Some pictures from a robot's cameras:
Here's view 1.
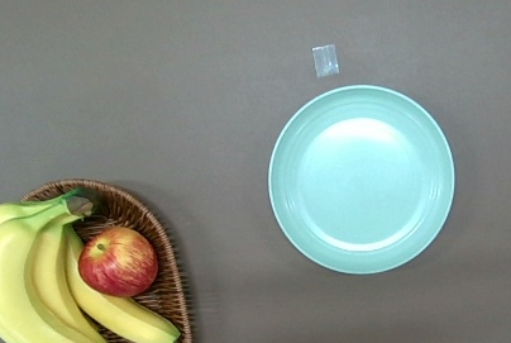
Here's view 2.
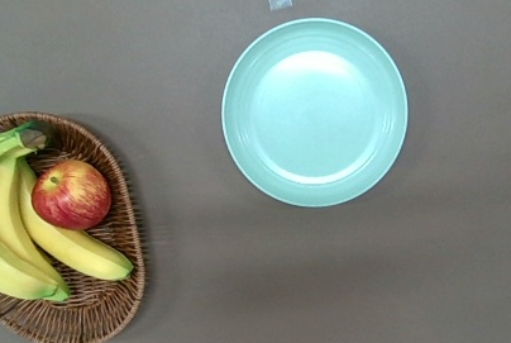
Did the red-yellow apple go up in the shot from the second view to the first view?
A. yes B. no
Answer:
B. no
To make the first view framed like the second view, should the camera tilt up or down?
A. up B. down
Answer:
B. down
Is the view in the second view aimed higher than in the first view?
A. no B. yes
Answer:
A. no
